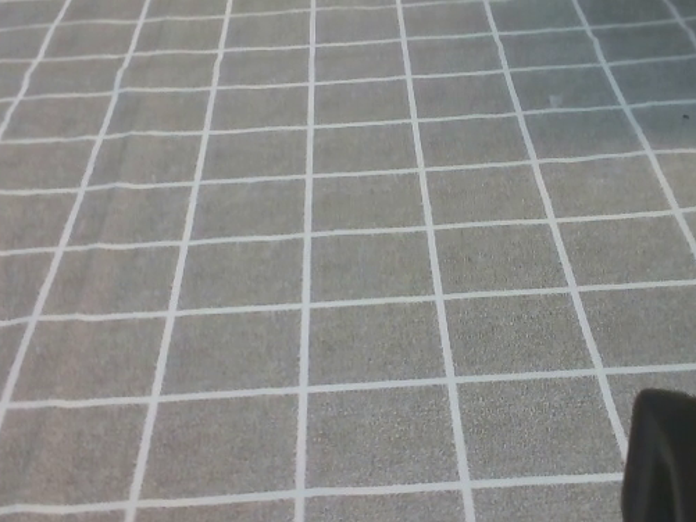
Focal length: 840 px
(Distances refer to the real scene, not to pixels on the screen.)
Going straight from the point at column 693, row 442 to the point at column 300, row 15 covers 425 mm.
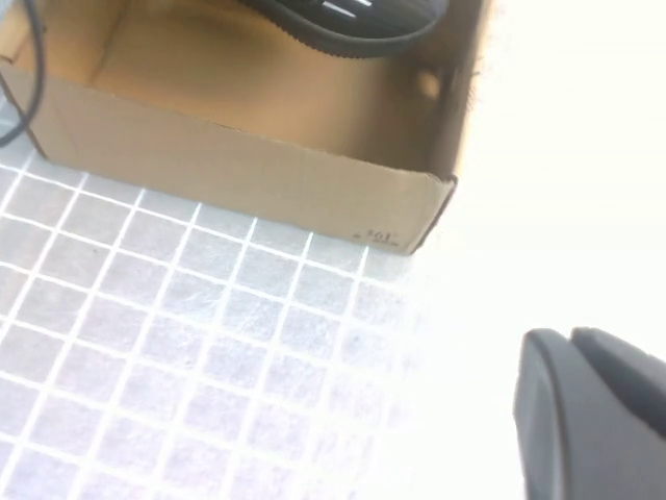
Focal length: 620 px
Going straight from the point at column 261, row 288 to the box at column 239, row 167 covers 102 mm.
